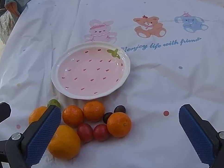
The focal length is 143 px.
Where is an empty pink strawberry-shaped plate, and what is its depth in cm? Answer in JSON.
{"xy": [61, 85], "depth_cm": 31.6}
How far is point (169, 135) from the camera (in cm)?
21.4
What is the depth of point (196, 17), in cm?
48.3
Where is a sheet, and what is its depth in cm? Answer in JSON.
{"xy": [172, 73], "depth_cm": 31.9}
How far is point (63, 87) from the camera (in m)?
0.314
